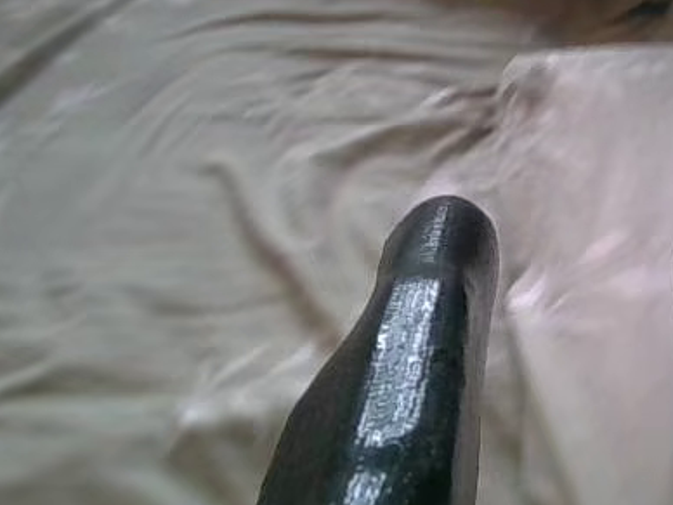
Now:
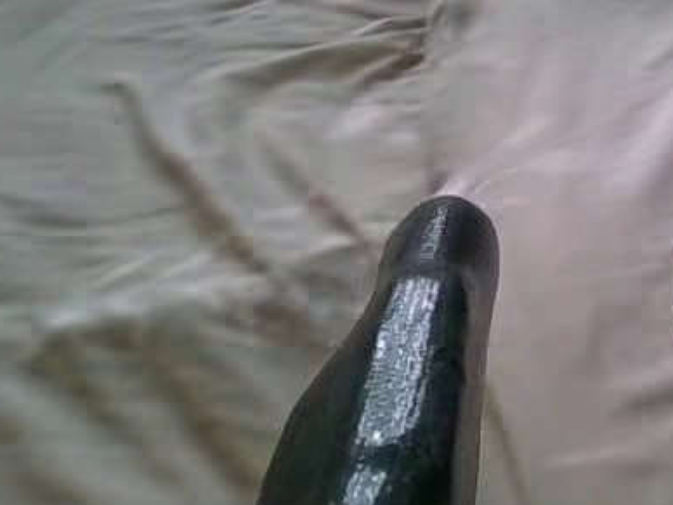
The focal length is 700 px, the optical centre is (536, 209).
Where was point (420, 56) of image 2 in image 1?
[490, 129]
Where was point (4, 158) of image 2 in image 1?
[126, 246]
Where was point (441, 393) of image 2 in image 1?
on the gripper
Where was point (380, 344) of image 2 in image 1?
on the gripper
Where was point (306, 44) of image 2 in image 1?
[381, 117]
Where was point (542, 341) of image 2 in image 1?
[630, 480]
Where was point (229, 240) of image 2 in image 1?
[330, 336]
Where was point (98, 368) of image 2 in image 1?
[227, 464]
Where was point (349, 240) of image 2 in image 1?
hidden
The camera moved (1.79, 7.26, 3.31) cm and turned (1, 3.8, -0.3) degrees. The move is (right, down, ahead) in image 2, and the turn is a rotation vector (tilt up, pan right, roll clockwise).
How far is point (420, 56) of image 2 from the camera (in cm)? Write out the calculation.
Same point in image 1: (490, 129)
Lens distortion: small
Without the rotation = (490, 129) rotated by (-1, -3.8, 0.3) degrees = (444, 141)
Parallax in y = 141 - 56 = 85 px
Pixels from centre = 141 - 209 = -68 px
Depth = (focal length · move down - pixels from centre · move ahead) / parallax = (700 · 7.26 - (-68) · 3.31) / 85 = (5082 - (-225.08)) / 85 = 5307.08 / 85 = 62.4 cm
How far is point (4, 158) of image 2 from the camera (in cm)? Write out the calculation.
Same point in image 1: (126, 246)
Lens distortion: too large to triangulate
Depth by eye ≈ 48.6 cm
